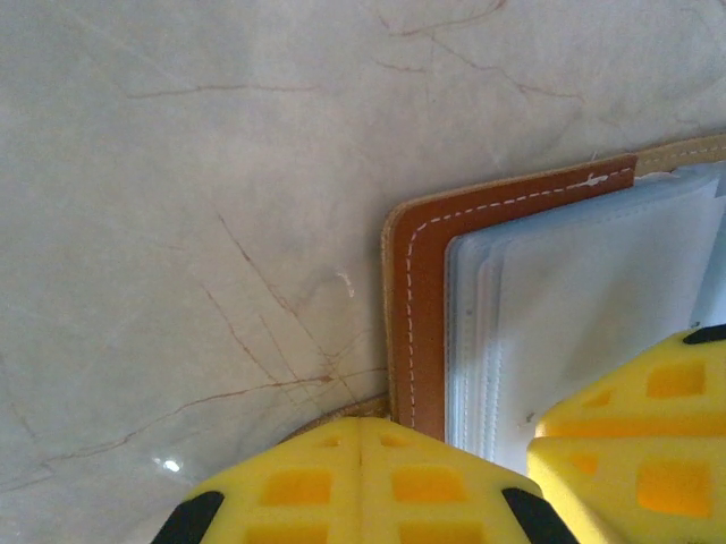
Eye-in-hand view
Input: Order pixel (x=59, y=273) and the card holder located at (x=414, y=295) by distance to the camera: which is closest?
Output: pixel (x=59, y=273)
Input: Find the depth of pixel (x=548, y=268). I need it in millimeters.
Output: 88 millimeters
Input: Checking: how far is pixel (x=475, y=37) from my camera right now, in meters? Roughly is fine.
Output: 0.07 meters
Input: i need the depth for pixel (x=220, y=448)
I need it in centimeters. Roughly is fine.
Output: 8 centimeters
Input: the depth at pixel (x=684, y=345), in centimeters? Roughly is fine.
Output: 9 centimeters
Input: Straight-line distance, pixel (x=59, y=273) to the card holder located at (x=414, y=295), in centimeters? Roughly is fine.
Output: 5 centimeters
